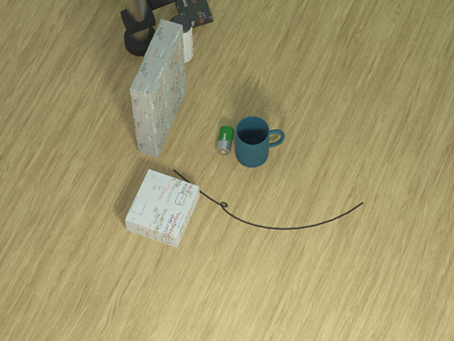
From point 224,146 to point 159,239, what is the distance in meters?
0.27

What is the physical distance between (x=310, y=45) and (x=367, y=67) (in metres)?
0.15

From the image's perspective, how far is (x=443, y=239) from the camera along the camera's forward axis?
289.8cm

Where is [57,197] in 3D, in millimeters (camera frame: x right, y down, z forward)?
(-383, 62, 2950)

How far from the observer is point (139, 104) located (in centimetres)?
280.4

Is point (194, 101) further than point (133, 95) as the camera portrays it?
Yes

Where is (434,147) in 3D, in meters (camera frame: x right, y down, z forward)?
(0.479, -0.053, 3.008)

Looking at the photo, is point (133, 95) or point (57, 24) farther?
point (57, 24)

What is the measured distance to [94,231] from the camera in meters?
2.91

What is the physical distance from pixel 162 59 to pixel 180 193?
1.012ft

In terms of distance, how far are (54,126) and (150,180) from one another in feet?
0.96

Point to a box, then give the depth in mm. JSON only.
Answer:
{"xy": [159, 88], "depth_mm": 2797}

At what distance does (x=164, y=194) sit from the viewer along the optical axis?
2.89 m

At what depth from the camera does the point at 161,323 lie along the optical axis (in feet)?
9.21

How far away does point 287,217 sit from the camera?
292.6 centimetres

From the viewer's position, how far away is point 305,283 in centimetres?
285.1

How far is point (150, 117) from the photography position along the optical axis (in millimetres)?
2838

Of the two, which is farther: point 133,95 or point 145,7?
point 145,7
